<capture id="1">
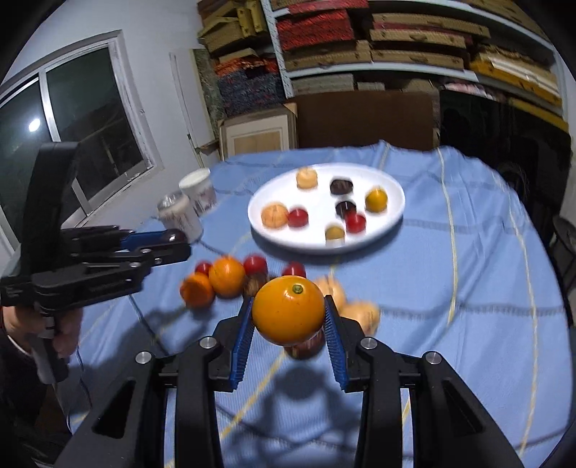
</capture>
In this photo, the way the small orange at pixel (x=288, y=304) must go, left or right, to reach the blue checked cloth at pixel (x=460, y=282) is right.
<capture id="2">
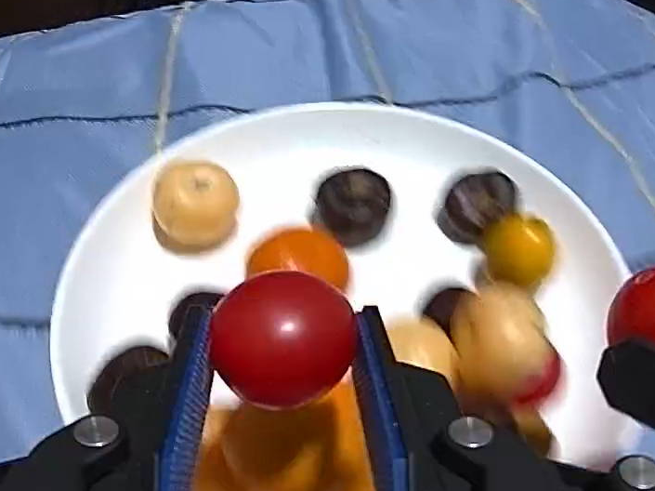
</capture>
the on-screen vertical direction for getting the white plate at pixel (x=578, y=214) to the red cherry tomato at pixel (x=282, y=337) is down
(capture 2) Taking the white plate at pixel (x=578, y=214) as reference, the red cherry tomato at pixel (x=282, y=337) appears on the left side in the photo.
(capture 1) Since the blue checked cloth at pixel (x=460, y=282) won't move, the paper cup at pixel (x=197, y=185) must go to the right in the image to meet it.
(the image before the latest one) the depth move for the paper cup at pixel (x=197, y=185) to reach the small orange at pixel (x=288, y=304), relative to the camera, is closer
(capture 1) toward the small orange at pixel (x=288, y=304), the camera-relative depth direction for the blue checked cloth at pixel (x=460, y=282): closer
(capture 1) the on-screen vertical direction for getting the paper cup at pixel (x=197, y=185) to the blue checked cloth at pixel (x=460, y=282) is down
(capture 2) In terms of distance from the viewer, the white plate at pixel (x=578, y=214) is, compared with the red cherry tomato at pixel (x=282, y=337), farther.
